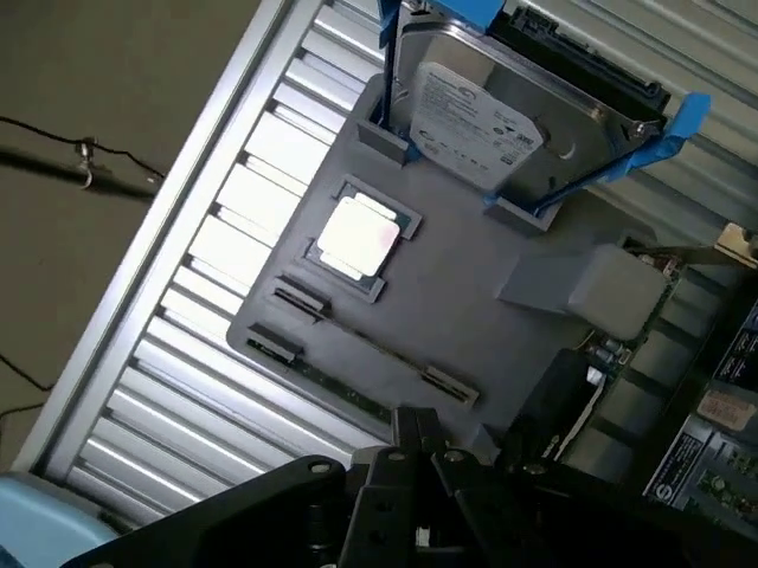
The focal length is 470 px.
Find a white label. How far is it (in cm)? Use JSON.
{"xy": [469, 133], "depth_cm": 22.6}
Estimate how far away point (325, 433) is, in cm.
32.2
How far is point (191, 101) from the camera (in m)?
1.180
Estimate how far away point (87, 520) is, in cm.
28.9
